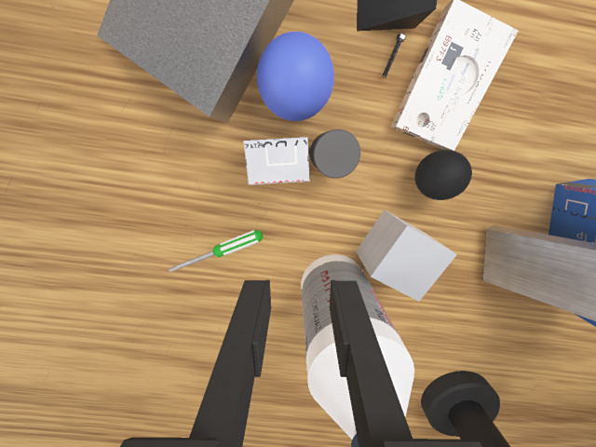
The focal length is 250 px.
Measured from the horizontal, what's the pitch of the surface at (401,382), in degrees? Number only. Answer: 56
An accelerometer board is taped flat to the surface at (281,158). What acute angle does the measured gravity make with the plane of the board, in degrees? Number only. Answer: 90
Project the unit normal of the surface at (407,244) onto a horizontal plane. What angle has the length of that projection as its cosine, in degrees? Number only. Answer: 90
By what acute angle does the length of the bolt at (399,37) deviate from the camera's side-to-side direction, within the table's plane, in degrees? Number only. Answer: 69
